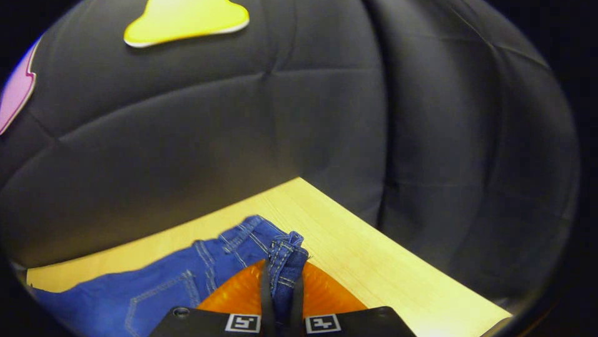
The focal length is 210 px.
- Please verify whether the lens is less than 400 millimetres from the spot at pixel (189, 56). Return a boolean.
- True
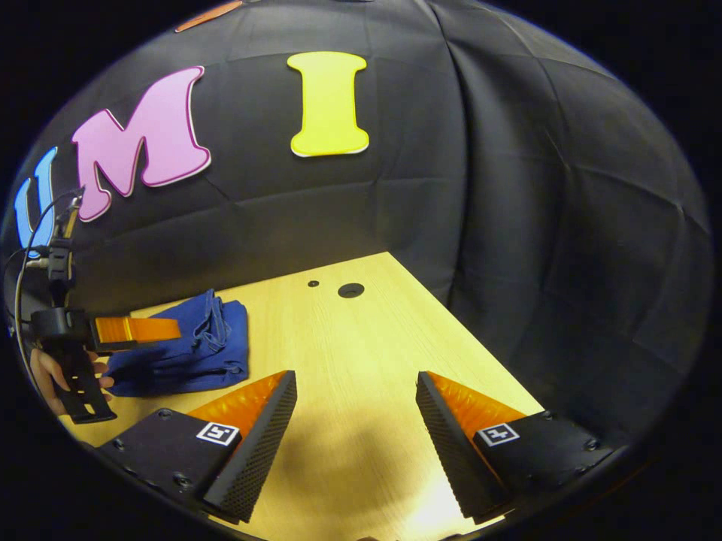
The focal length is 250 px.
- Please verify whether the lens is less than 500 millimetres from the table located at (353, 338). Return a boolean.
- True
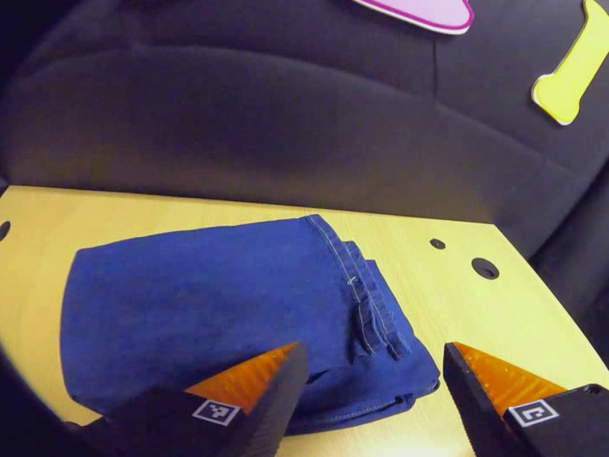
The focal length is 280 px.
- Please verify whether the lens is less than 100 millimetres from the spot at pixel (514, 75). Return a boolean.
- False
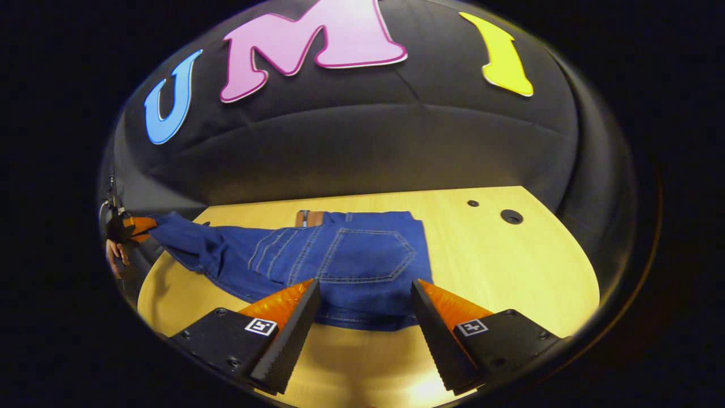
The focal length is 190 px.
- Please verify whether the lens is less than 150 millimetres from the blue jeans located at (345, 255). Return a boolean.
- False
